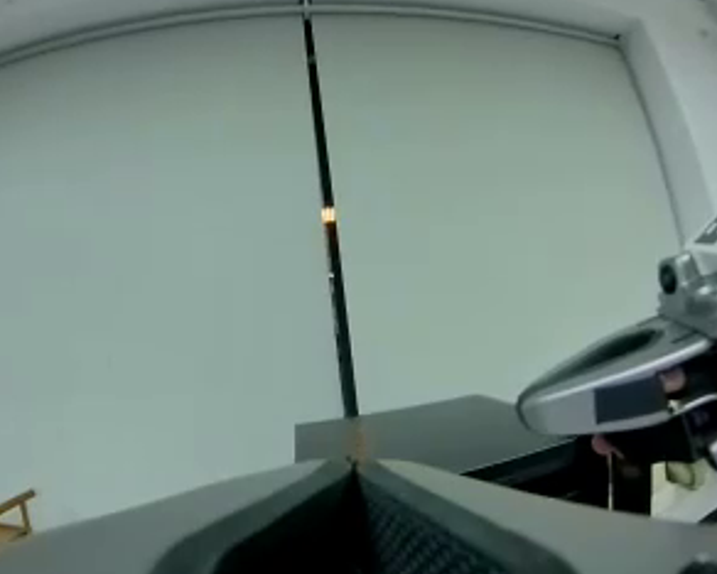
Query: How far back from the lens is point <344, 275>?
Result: 130.3 cm
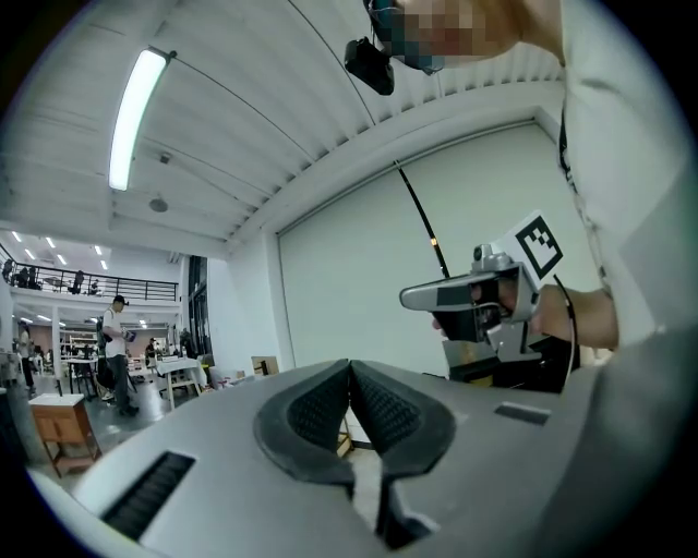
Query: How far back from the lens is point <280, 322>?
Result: 189.1 cm
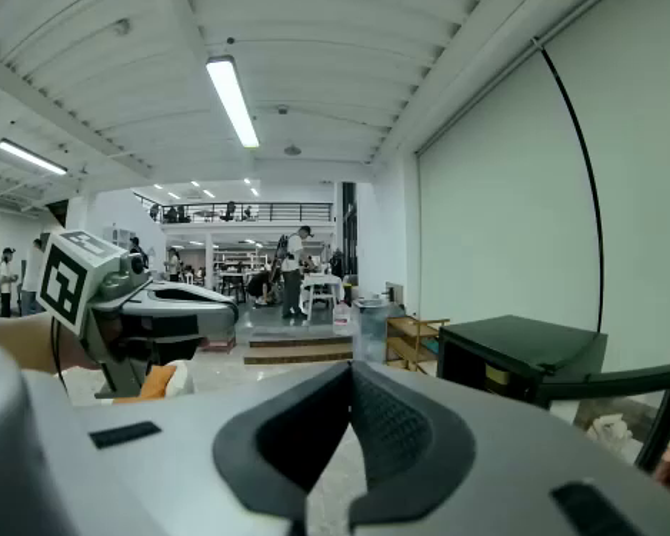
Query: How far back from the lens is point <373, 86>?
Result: 169.6 cm
